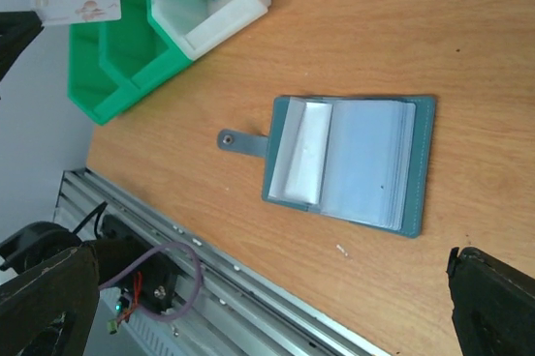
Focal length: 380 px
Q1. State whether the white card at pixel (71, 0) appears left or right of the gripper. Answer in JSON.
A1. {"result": "left"}

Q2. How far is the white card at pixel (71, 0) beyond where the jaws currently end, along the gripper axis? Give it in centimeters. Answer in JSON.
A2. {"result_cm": 32.7}

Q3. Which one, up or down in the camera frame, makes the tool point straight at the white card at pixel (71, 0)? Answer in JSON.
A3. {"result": "up"}

